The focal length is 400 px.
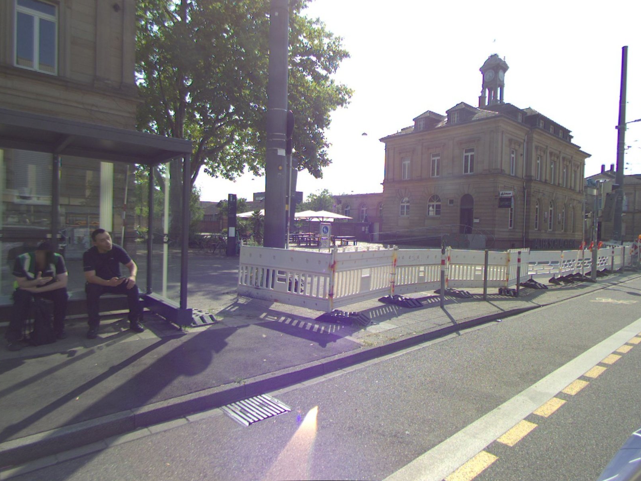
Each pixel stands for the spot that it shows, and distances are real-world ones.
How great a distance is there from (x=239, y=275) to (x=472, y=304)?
4.70 meters

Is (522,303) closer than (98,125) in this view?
No

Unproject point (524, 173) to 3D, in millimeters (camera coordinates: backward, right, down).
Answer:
(-34586, 17906, -5635)

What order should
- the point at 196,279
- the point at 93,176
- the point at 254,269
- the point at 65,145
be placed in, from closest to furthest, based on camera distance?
the point at 65,145 → the point at 254,269 → the point at 196,279 → the point at 93,176

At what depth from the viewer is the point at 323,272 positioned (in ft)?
21.4

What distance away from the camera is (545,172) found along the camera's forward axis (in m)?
36.1

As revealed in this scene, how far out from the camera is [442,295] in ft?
29.4

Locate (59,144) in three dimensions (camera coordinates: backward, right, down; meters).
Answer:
(-5.64, -3.67, -1.30)

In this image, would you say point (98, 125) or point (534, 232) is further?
point (534, 232)

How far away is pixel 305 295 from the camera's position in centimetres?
823

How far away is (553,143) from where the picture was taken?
36977 millimetres

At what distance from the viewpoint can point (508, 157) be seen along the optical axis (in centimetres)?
3261

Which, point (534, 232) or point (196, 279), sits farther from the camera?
point (534, 232)

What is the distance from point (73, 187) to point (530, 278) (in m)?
14.5

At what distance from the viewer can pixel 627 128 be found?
1008 inches

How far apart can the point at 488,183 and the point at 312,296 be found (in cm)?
2811

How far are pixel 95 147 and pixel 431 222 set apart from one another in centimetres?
3331

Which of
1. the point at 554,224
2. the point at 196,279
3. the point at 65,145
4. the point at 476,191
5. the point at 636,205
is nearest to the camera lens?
the point at 65,145

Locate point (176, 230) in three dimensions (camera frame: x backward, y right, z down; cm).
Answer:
(-2550, -916, -61)

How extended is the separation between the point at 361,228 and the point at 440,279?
34534 mm

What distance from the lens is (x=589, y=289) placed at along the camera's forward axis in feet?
36.8

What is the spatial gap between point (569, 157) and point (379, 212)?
2059 cm

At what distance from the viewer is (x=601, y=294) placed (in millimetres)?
10315
